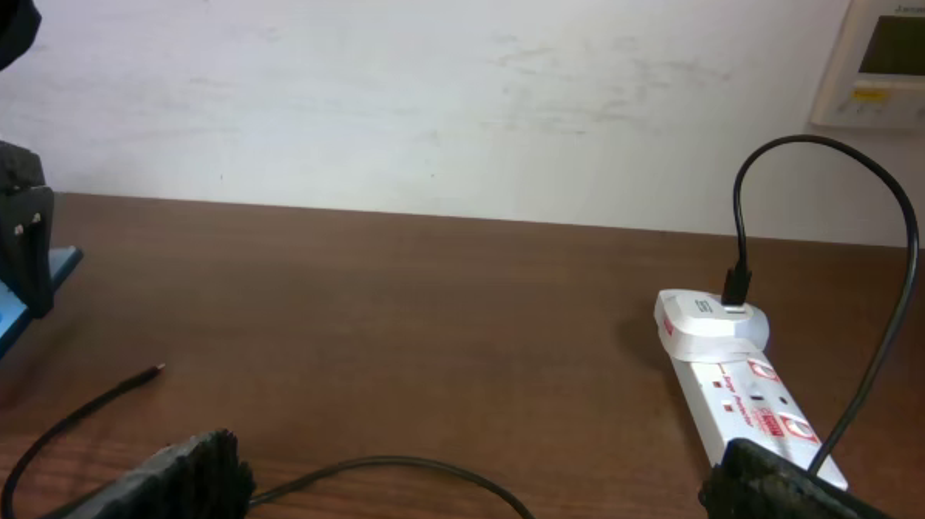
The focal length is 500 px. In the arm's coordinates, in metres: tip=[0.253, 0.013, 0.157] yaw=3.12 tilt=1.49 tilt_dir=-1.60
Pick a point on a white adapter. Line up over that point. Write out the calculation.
White adapter: pixel (714, 335)
Where the gripper would land: below the picture
Gap right in the picture ≈ 0.164 m
Gap up in the picture ≈ 0.217 m
Picture right, in the arm's axes = (cos(yaw), sin(yaw)) = (cos(3.12), sin(3.12)) = (-1.000, 0.022)
Picture up, in the arm's axes = (-sin(yaw), cos(yaw)) = (-0.022, -1.000)
Move = gap right × picture right + gap up × picture up = 0.164 × (-1.000, 0.022) + 0.217 × (-0.022, -1.000) = (-0.169, -0.213) m
Goal = tip + move = (0.253, 0.013) + (-0.169, -0.213) = (0.084, -0.200) m
Length of the move = √((-0.169)² + (-0.213)²) = 0.272 m
Already lined up (within 0.02 m)? 0.272 ≥ 0.02, so no
